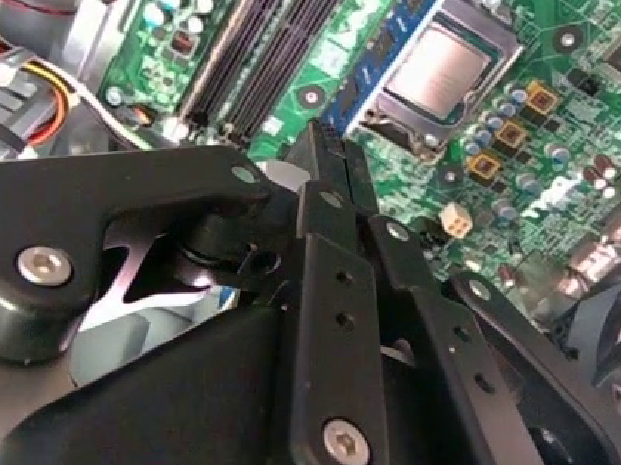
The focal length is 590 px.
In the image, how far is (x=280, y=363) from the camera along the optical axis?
0.08m

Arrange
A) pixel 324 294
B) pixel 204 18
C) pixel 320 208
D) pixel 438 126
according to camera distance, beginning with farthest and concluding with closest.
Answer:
pixel 438 126 → pixel 204 18 → pixel 320 208 → pixel 324 294

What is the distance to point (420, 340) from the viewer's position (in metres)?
0.10

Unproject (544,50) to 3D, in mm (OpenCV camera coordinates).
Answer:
(96, -75, 240)

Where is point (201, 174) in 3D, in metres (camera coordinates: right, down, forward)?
(-0.020, -0.011, 0.109)

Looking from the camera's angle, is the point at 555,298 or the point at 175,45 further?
the point at 555,298

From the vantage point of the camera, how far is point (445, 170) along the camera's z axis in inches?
10.73

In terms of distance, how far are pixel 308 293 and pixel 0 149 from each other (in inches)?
5.84

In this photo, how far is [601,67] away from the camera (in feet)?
0.80

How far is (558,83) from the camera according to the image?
0.25 m

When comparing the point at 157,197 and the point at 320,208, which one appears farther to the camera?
the point at 320,208

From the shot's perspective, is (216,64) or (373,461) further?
(216,64)

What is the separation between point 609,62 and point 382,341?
0.19 meters

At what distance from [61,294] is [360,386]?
0.128ft

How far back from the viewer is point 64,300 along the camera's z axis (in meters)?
0.07

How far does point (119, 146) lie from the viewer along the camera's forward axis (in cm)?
27.6

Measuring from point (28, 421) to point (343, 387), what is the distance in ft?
0.12

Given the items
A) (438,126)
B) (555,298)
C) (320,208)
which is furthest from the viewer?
(555,298)

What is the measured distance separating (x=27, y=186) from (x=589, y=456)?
0.10 m

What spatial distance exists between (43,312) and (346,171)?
0.10m

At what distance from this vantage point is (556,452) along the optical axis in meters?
0.10

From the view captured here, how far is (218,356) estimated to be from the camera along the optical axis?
7.9 centimetres

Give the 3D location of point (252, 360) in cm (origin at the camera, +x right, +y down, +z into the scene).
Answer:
(-0.8, 1.7, 8.1)
